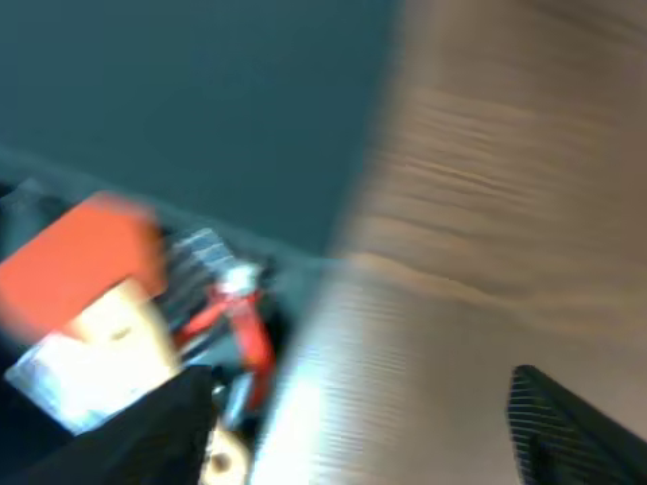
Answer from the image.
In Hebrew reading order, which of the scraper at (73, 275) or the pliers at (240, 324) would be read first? the pliers
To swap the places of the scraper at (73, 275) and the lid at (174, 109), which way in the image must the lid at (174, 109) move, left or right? left
